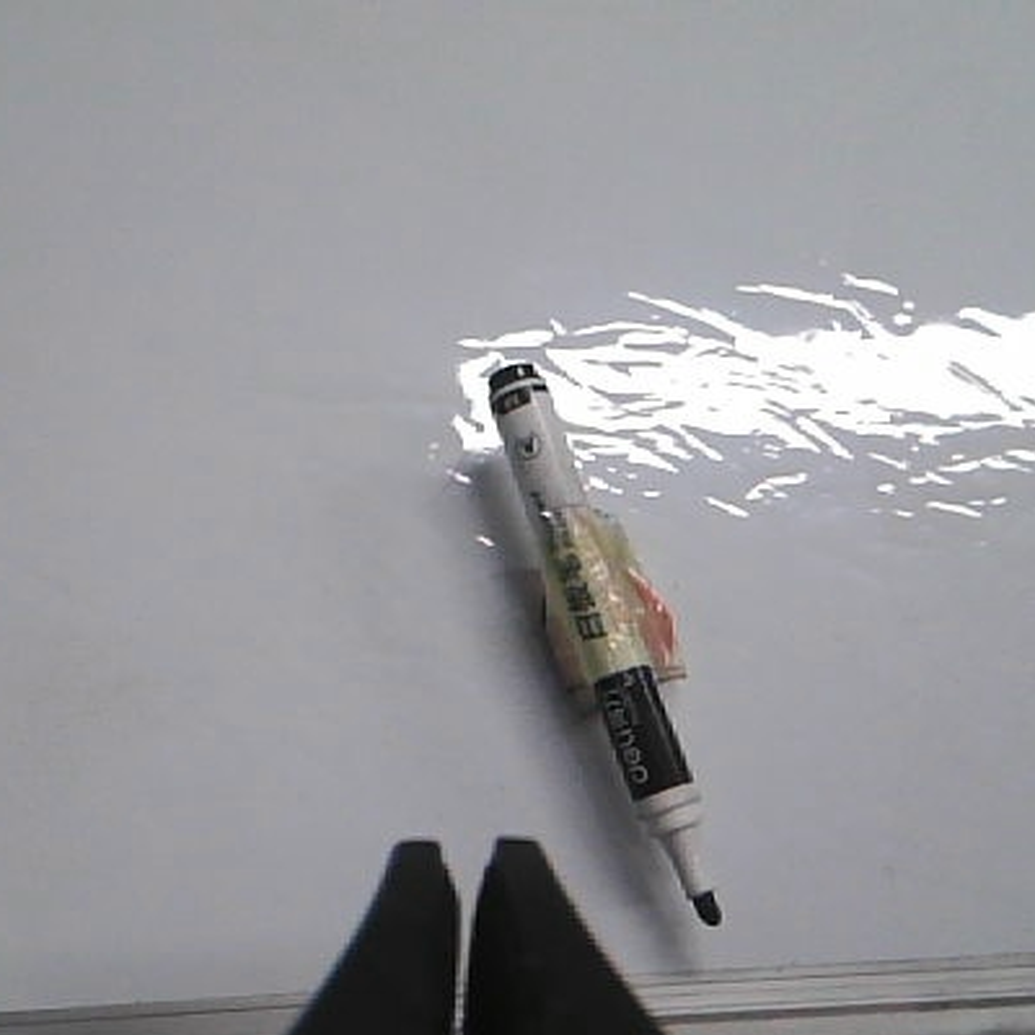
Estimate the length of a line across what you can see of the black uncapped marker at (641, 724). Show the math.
Physical size ~ 13.6 cm
Opposite edges: (497, 370), (720, 918)
Apparent size = sqrt((720 - 497)**2 + (918 - 370)**2) = 592 px
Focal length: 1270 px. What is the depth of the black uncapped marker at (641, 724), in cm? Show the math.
Depth = focal length * physical size / apparent size = 1270 * 13.6 / 592 = 29.2 cm
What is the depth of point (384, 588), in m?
0.32
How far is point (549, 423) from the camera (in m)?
0.30
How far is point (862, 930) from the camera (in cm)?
29.3
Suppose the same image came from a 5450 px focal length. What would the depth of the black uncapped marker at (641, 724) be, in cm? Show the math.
Depth = focal length * physical size / apparent size = 5450 * 13.6 / 592 = 125.2 cm
